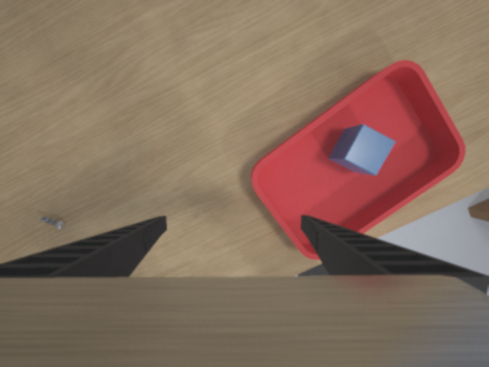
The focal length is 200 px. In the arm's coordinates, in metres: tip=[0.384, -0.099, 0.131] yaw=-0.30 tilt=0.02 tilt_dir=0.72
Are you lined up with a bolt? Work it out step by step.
Bolt: pixel (54, 223)
Where the gripper would land: (237, 192)
Offset right in the image ≈ -0.229 m
Offset up in the image ≈ -0.037 m
Image right, in the arm's axes = (cos(yaw), sin(yaw)) = (cos(-0.30), sin(-0.30)) = (0.955, -0.296)
Image up, in the arm's axes = (-sin(yaw), cos(yaw)) = (0.296, 0.955)
Move = offset right · image right + offset up · image up = -0.229 · (0.955, -0.296) + (-0.037) · (0.296, 0.955) = (-0.230, 0.032) m
Goal = tip + move = (0.384, -0.099) + (-0.230, 0.032) = (0.154, -0.067) m
Length of the move = √((-0.230)² + 0.032²) = 0.232 m
Lined up (within 0.02 m)? 0.232 ≥ 0.02, so no
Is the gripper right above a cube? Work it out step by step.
Cube: pixel (362, 149)
Where the gripper would land: (237, 192)
Offset right in the image ≈ 0.130 m
Offset up in the image ≈ 0.052 m
Image right, in the arm's axes = (cos(yaw), sin(yaw)) = (cos(-0.30), sin(-0.30)) = (0.955, -0.296)
Image up, in the arm's axes = (-sin(yaw), cos(yaw)) = (0.296, 0.955)
Move = offset right · image right + offset up · image up = 0.130 · (0.955, -0.296) + 0.052 · (0.296, 0.955) = (0.140, 0.011) m
Goal = tip + move = (0.384, -0.099) + (0.140, 0.011) = (0.524, -0.088) m
Length of the move = √(0.140² + 0.011²) = 0.140 m
Lined up (within 0.02 m)? 0.140 ≥ 0.02, so no
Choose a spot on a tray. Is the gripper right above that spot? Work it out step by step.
Tray: pixel (348, 190)
Where the gripper would land: (237, 192)
Offset right in the image ≈ 0.141 m
Offset up in the image ≈ 0.002 m
Image right, in the arm's axes = (cos(yaw), sin(yaw)) = (cos(-0.30), sin(-0.30)) = (0.955, -0.296)
Image up, in the arm's axes = (-sin(yaw), cos(yaw)) = (0.296, 0.955)
Move = offset right · image right + offset up · image up = 0.141 · (0.955, -0.296) + 0.002 · (0.296, 0.955) = (0.135, -0.040) m
Goal = tip + move = (0.384, -0.099) + (0.135, -0.040) = (0.519, -0.139) m
Length of the move = √(0.135² + (-0.040)²) = 0.141 m
Lined up (within 0.02 m)? 0.141 ≥ 0.02, so no
